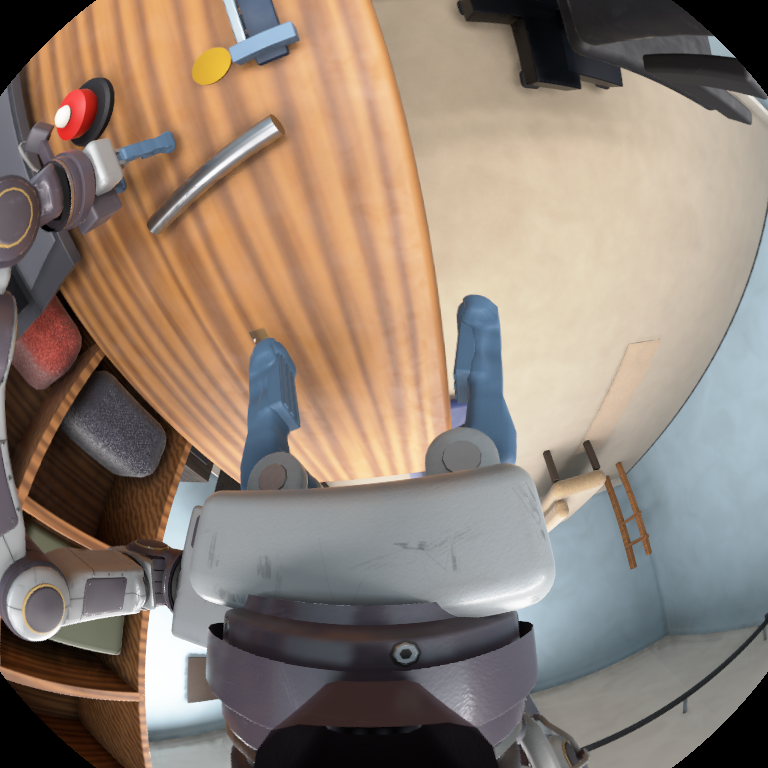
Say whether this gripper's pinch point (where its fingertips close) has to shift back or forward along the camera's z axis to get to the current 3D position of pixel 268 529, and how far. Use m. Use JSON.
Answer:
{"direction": "back", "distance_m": 0.074}

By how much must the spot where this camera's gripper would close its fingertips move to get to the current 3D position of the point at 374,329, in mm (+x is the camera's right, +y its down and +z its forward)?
(-6, -48, 242)

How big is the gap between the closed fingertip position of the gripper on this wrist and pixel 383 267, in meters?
0.21

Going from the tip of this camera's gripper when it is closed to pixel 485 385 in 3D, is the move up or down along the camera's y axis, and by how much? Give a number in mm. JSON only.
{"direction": "down", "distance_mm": 21}

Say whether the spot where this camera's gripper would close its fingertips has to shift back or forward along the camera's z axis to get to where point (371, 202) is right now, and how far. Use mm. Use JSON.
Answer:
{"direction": "forward", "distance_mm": 126}

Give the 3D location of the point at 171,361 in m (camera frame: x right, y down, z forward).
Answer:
(-0.350, -0.037, 0.387)

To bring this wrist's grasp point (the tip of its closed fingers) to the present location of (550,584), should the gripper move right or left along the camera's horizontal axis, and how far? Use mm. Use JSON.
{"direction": "right", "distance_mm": 32}

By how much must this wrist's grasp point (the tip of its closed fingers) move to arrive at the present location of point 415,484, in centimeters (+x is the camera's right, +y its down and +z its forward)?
(1.2, 3.9, -7.2)

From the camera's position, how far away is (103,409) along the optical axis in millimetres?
486

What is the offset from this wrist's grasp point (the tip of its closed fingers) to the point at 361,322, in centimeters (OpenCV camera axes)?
(-2.2, -5.6, 23.4)

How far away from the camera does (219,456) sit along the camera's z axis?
60.9 cm

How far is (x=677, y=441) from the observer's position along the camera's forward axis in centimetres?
201.7

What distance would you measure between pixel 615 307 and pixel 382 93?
1611mm

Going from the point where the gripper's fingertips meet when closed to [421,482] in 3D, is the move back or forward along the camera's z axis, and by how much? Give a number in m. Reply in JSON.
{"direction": "back", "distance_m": 0.072}

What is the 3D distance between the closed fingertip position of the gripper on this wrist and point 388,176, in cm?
20.7

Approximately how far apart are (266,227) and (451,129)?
2.877ft

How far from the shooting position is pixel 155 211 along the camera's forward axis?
20.4 cm

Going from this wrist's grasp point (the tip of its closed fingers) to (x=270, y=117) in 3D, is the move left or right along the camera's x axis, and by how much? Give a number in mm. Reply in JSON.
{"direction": "left", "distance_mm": 91}

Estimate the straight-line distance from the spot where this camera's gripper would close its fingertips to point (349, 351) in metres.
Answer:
0.27

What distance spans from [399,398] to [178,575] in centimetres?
42.9
